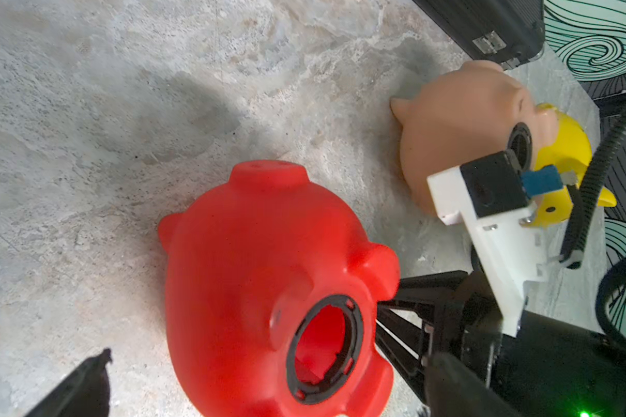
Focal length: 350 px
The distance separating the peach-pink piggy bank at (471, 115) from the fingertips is 25 centimetres.
